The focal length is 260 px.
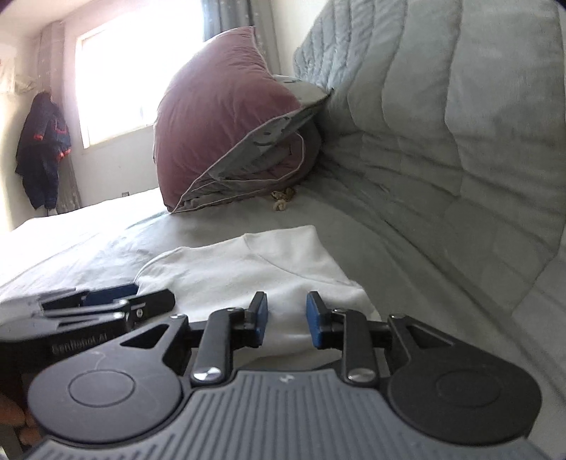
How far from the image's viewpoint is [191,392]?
51mm

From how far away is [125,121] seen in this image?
211.2 centimetres

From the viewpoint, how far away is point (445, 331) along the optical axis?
17.3 cm

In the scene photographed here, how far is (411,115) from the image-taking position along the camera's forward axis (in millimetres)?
269

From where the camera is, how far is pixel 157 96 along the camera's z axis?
2105mm

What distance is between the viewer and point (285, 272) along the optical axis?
0.535ft

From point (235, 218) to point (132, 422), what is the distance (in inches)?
21.15

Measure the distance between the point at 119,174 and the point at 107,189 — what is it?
0.218 m

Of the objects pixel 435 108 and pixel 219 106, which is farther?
pixel 219 106

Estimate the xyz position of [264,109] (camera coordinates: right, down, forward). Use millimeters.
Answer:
(-38, -226, 438)

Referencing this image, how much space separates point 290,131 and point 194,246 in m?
0.379

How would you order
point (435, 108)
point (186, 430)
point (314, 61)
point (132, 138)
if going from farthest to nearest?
point (132, 138)
point (314, 61)
point (435, 108)
point (186, 430)

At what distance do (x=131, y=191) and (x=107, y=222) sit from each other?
1.728 m

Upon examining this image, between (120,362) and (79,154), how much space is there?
2995 mm

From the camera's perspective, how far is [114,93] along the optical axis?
1.974 m

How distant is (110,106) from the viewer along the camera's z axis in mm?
2014

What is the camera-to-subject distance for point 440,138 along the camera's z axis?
23.8 cm

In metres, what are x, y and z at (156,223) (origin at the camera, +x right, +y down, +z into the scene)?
(-0.353, -0.029, 0.657)

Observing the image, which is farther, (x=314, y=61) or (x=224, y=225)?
(x=314, y=61)

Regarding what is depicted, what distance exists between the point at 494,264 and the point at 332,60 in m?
0.728

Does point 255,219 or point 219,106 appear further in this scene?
point 255,219

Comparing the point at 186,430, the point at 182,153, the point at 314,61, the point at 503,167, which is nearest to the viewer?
the point at 186,430

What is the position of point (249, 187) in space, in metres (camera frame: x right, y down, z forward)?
(-0.099, -0.128, 0.716)
